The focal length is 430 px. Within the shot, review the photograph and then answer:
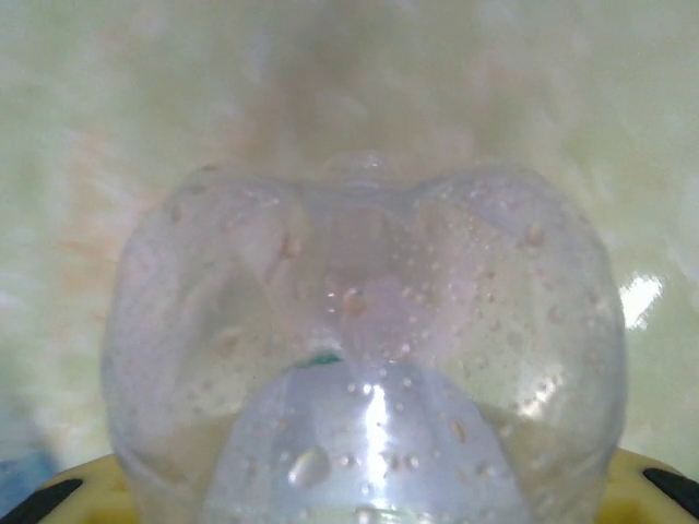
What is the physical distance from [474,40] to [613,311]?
0.114 metres

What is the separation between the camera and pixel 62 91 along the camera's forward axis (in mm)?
199

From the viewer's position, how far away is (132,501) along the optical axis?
59 millimetres

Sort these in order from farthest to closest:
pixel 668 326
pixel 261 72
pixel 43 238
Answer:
pixel 43 238, pixel 261 72, pixel 668 326

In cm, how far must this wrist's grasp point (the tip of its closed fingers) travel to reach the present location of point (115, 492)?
4.8

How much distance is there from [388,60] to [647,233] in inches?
4.57

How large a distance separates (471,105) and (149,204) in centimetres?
14.8

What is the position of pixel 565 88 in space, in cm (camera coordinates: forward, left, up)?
(15.3, -7.7, 6.3)

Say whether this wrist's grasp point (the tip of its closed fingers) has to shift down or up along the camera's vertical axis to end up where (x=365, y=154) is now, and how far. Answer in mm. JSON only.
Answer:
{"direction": "up", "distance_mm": 80}

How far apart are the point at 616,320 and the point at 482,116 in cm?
9.2

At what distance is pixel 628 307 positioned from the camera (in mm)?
157

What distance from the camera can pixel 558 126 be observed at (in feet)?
0.509

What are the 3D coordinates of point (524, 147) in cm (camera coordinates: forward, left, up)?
(15.8, -6.4, 4.3)

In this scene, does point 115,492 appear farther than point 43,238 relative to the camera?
No

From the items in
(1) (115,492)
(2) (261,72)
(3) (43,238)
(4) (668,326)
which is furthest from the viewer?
(3) (43,238)

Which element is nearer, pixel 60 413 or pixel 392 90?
pixel 392 90

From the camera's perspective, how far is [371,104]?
0.554ft

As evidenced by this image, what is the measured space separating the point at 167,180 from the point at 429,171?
0.117m

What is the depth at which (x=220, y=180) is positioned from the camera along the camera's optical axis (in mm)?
187

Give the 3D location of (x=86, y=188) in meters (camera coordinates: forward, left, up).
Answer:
(0.203, 0.128, 0.036)

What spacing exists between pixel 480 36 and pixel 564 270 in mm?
92

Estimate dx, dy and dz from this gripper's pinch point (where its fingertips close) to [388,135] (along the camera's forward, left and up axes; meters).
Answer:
(0.076, -0.012, 0.087)

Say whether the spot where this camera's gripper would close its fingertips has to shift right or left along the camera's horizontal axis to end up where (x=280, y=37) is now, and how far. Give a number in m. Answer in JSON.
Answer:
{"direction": "left", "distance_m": 0.032}

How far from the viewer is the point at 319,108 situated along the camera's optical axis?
0.570 feet

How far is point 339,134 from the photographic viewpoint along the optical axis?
173 millimetres

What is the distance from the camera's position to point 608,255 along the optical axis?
15.7 centimetres
